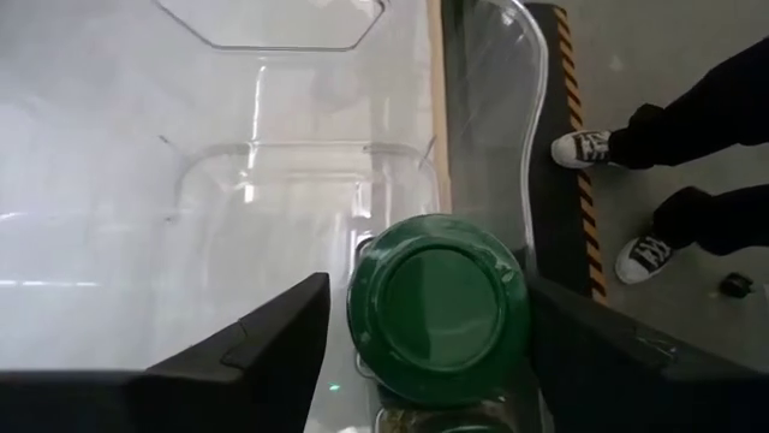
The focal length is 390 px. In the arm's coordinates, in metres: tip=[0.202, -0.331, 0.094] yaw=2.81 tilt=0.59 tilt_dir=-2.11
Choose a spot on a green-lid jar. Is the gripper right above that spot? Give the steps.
Green-lid jar: at (439, 302)
Where the gripper would land: (423, 288)
Error right in the picture ≈ -0.001 m
Error up in the picture ≈ -0.004 m
Picture right, in the arm's axes = (cos(yaw), sin(yaw)) = (cos(2.81), sin(2.81)) = (-0.946, 0.326)
Picture up, in the arm's axes = (-sin(yaw), cos(yaw)) = (-0.326, -0.946)
Move = error right · picture right + error up · picture up = -0.001 · (-0.946, 0.326) + (-0.004) · (-0.326, -0.946) = (0.002, 0.003) m
Goal = tip + move = (0.202, -0.331) + (0.002, 0.003) = (0.204, -0.328) m
Length of the move = √(0.002² + 0.003²) = 0.004 m
Lined up (within 0.02 m)? 0.004 < 0.02, so yes
